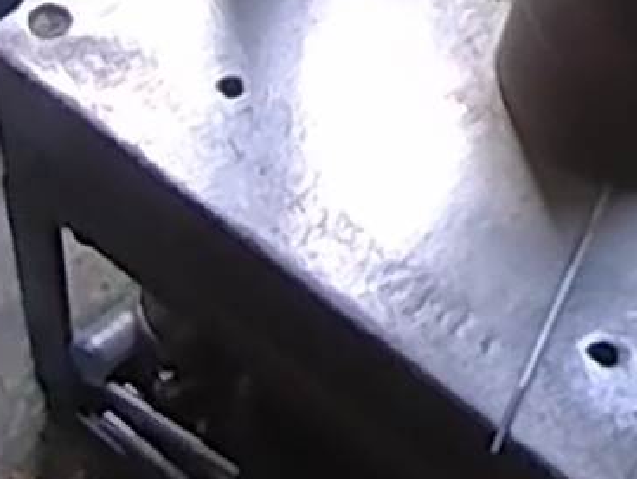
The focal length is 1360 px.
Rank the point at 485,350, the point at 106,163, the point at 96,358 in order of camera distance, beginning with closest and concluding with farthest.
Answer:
1. the point at 485,350
2. the point at 106,163
3. the point at 96,358

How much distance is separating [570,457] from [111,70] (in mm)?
295

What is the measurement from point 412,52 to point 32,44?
0.195 metres

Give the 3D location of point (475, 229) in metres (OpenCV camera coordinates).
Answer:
(0.075, -0.005, 0.660)

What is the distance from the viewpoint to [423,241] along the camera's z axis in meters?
0.653

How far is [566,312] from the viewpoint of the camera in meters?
0.639

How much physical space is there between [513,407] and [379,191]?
0.415ft

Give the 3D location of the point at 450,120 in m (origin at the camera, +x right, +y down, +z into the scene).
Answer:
(0.066, -0.060, 0.692)

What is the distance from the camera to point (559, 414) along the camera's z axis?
61.4cm

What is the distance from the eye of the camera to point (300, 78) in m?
0.700

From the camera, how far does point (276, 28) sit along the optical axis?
0.714m

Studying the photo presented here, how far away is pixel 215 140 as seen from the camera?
0.673 meters

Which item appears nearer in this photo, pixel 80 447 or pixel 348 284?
pixel 348 284

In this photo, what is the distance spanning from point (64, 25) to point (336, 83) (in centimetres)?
14.4

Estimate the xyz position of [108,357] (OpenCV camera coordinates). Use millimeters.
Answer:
(-161, 90, 1027)

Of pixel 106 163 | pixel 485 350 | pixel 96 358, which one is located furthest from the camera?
pixel 96 358

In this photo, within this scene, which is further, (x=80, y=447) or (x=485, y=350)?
(x=80, y=447)

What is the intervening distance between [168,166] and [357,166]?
0.304 ft

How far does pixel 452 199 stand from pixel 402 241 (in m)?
0.034

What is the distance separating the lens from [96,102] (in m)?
0.672

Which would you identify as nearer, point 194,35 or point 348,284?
point 348,284

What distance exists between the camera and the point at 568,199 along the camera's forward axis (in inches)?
26.51

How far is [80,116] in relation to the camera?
2.209ft
